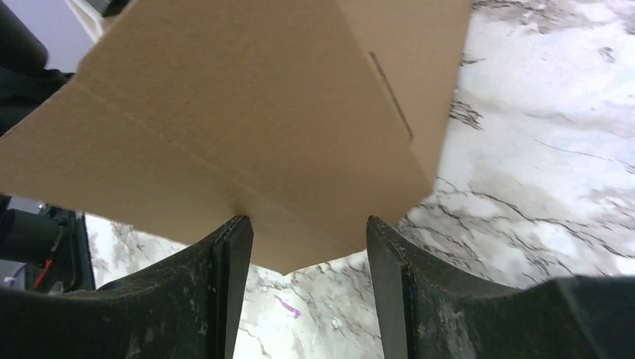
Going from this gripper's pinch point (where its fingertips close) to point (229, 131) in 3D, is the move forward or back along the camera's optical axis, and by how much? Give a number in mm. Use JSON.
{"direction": "back", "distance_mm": 39}

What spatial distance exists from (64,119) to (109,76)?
2.1 cm

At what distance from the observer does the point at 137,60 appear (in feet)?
0.272

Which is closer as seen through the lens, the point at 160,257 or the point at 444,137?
the point at 444,137

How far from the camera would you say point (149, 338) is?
6.1 centimetres

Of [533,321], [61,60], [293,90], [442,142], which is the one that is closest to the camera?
[533,321]

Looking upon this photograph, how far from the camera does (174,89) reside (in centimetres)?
9.2

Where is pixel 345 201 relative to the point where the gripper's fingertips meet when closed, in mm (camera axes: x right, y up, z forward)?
(19, 8, 19)

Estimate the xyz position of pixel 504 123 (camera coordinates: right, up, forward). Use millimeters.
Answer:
(121, 38, 212)

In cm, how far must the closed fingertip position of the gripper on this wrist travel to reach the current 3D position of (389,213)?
7.1

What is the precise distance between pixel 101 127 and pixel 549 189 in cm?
21.7

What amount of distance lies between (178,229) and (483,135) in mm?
194

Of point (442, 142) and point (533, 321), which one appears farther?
point (442, 142)

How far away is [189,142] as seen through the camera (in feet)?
0.355

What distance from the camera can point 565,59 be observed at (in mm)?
208

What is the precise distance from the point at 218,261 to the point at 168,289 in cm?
3.0

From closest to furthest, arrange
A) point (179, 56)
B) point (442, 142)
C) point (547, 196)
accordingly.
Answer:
point (179, 56), point (547, 196), point (442, 142)

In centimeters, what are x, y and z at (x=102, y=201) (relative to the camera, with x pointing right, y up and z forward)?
(-8.2, -0.8, 12.2)

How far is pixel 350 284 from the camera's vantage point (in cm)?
22.2

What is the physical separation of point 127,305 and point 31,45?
0.739 ft

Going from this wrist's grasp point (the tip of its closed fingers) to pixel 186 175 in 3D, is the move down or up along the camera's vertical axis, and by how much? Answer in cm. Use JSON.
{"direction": "up", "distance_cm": 2.1}

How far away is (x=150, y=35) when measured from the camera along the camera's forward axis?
0.079 metres

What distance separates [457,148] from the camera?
22.1 cm

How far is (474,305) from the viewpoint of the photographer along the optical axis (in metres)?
0.044

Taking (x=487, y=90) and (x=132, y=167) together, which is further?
(x=487, y=90)

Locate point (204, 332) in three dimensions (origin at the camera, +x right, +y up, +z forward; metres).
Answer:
(-0.031, -0.041, 0.088)

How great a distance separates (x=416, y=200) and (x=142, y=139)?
162mm
